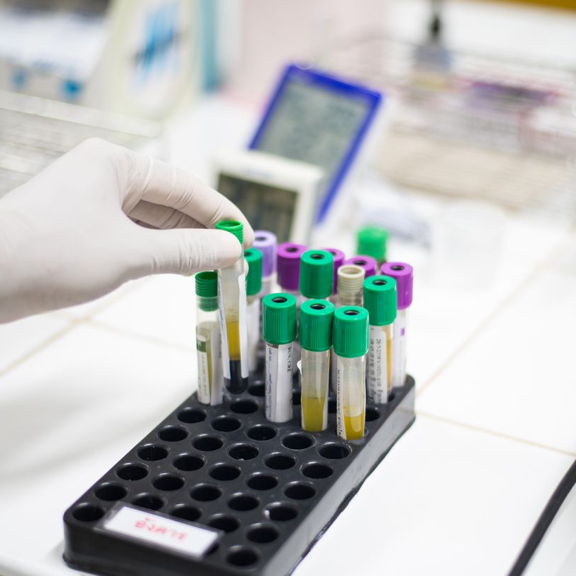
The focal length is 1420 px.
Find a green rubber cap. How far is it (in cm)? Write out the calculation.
Position in the image: (279, 319)
Edge pixels: (279, 293), (279, 342)
Apparent size = 342 − 293 = 49 px
Real size ≈ 2.7 cm
Distance from the camera = focal length × real size ÷ apparent size = 1420 × 2.7 ÷ 49 = 78.2 cm
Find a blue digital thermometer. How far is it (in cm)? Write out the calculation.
Position in the image: (319, 125)
Edge pixels: (297, 66), (335, 194)
Apparent size = √((335 − 297)² + (194 − 66)²) = 134 px
Real size ≈ 10.1 cm
Distance from the camera = focal length × real size ÷ apparent size = 1420 × 10.1 ÷ 134 = 107.0 cm
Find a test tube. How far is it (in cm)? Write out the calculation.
Position in the image: (233, 315)
Edge pixels: (231, 220), (235, 391)
Apparent size = √((235 − 231)² + (391 − 220)²) = 171 px
Real size ≈ 9.6 cm
Distance from the camera = focal length × real size ÷ apparent size = 1420 × 9.6 ÷ 171 = 79.7 cm
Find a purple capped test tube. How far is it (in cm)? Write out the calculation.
Position in the image: (401, 317)
Edge pixels: (399, 386), (401, 262)
Apparent size = √((401 − 399)² + (386 − 262)²) = 124 px
Real size ≈ 7.0 cm
Distance from the camera = focal length × real size ÷ apparent size = 1420 × 7.0 ÷ 124 = 80.2 cm
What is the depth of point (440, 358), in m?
0.91
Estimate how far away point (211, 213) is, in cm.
79.4
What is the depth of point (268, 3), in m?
1.25
